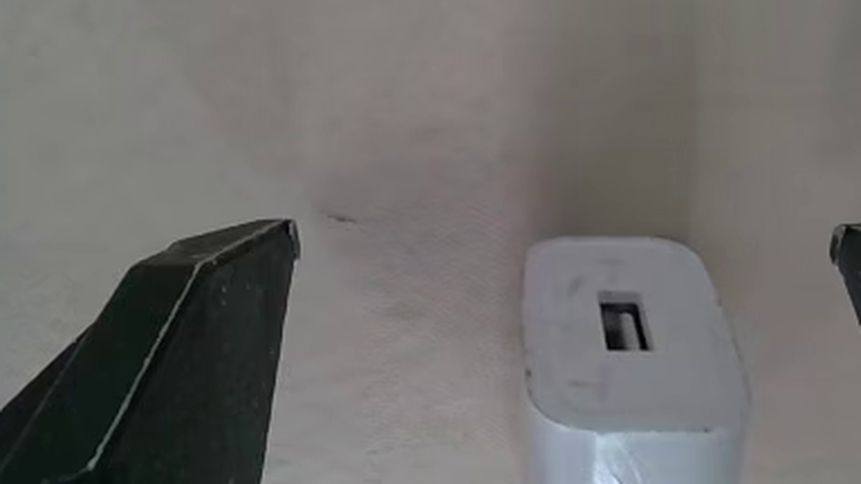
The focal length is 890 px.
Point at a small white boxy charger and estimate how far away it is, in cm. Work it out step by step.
Pixel: (633, 364)
Edges: (528, 455), (738, 458)
Size in pixels = sqrt((738 - 528)^2 + (458 - 455)^2) = 210 px
Actual size ≈ 2.2 cm
Depth = focal length * actual size / size in pixels = 890 * 2.2 / 210 = 9.3 cm
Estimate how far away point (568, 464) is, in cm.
9.2
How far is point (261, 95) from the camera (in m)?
0.11
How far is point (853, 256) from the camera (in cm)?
10.0
